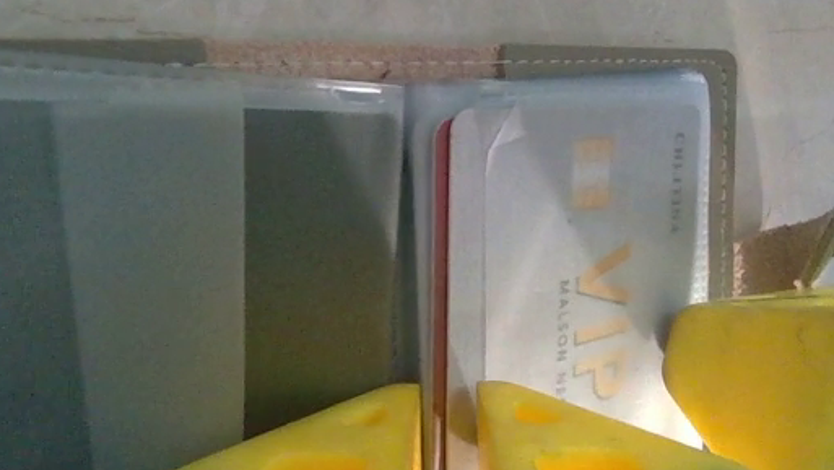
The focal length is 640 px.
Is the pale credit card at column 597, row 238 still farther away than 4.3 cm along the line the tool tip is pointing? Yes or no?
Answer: no
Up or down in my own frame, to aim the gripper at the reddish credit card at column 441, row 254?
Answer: up
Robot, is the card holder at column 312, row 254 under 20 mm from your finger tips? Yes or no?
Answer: no
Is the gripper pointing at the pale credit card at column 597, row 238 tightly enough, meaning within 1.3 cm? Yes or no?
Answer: no
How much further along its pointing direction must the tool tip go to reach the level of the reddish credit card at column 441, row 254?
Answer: 0.6 cm
